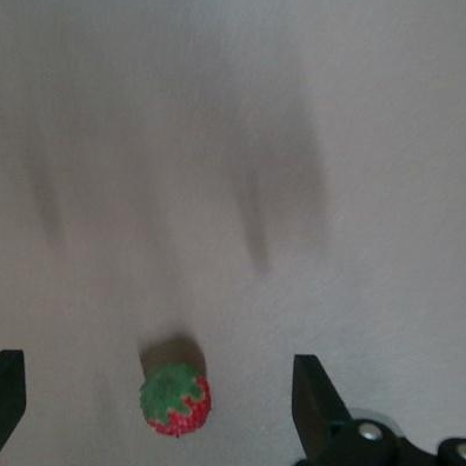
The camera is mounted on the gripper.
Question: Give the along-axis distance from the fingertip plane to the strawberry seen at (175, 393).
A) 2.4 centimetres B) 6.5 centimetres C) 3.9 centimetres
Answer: C

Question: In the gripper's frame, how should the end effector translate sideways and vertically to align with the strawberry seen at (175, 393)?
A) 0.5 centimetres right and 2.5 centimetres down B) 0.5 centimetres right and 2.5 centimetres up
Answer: A

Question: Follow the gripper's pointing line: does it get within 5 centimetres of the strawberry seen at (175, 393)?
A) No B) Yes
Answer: B

